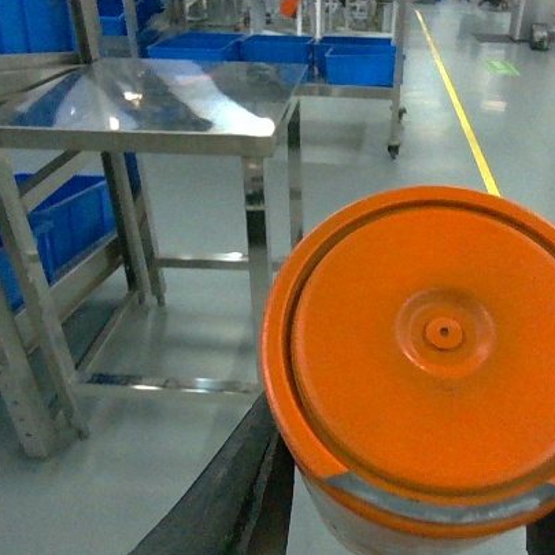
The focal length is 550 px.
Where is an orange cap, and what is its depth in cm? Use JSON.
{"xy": [448, 350], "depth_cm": 6.6}
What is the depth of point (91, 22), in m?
1.354
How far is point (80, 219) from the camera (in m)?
1.555
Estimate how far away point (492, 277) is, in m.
0.067
